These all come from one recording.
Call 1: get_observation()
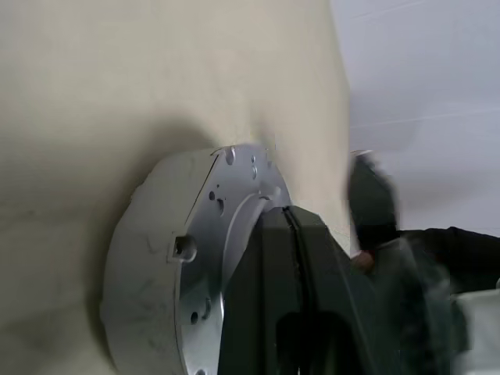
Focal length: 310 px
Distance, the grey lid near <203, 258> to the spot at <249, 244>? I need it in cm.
Roughly 1.6cm.
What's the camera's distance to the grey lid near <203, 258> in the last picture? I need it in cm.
Roughly 8.3cm.
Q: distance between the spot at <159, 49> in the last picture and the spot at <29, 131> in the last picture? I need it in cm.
Roughly 5.8cm.
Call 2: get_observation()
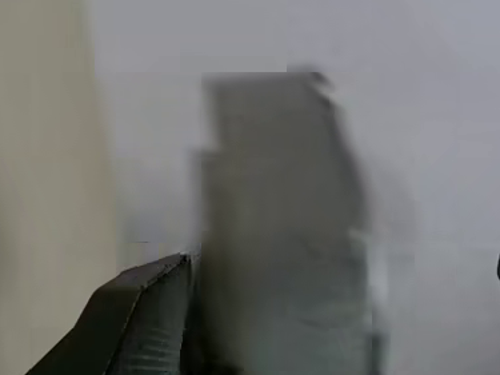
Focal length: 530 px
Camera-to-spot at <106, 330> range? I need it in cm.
Roughly 6.9cm.
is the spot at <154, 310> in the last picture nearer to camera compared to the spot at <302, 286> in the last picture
Yes.
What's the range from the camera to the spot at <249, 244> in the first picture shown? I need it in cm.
Roughly 7.4cm.
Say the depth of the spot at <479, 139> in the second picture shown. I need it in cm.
Roughly 77.5cm.
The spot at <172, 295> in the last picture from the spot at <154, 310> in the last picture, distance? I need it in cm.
Roughly 1.0cm.
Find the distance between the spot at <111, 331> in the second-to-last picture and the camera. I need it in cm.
Roughly 7.7cm.
